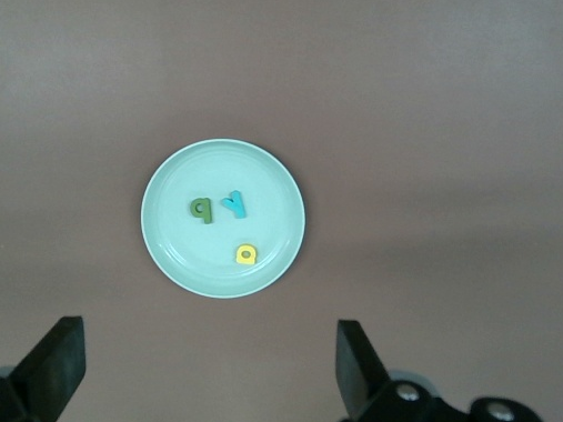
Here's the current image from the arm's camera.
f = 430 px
lateral correction for the round mint-green plastic plate @ 191,249: left
range to the round mint-green plastic plate @ 191,249: 55.0 cm
